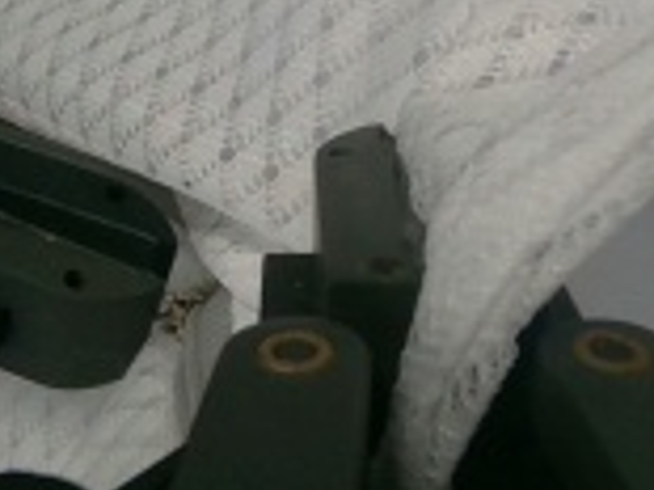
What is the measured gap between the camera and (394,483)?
0.083 meters

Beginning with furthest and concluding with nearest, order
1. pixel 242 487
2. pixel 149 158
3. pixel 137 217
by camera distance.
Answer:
pixel 149 158, pixel 137 217, pixel 242 487

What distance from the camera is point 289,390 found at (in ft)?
0.219

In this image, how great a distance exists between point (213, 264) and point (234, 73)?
0.104 ft

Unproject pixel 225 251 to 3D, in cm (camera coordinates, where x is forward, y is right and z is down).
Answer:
(14.0, -1.5, 0.1)

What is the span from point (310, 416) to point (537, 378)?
0.72 inches

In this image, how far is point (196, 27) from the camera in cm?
16.0

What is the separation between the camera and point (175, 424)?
0.154m

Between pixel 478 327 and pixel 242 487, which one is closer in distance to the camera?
pixel 242 487

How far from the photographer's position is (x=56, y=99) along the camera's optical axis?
169mm

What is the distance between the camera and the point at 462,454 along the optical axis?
8.0cm

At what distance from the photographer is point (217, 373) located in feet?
0.225

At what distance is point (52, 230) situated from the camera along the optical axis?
0.422 feet

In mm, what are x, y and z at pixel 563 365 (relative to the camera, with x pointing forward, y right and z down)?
(69, 17, 9)

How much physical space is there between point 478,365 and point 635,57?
1.61 inches

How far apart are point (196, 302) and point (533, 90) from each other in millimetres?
75

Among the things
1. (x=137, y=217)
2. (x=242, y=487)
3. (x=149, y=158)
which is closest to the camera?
(x=242, y=487)

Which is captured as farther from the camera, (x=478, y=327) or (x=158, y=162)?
(x=158, y=162)

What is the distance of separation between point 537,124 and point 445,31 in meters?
0.036

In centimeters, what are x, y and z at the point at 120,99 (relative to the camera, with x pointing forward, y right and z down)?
(15.8, -3.6, -2.5)

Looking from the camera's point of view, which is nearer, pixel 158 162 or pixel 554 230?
pixel 554 230

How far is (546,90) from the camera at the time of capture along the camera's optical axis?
0.101m
